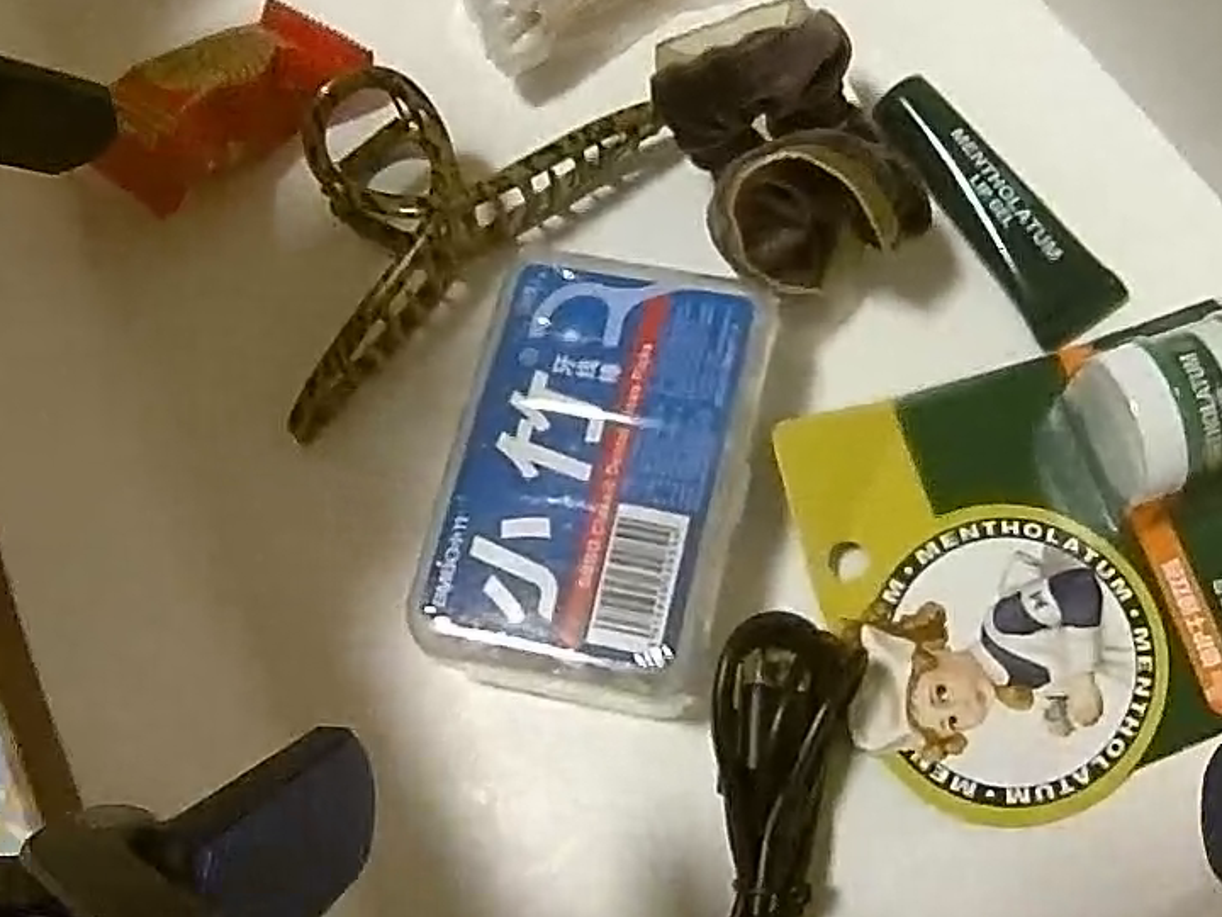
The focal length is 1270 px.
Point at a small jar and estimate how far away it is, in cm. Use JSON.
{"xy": [1165, 408], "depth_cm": 23.8}
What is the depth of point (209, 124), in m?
0.27
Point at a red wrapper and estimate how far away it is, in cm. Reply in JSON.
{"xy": [202, 109], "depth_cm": 27.0}
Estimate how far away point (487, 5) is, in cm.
29.2
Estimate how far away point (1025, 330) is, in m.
0.28
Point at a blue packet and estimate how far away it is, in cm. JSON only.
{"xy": [599, 469], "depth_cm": 23.5}
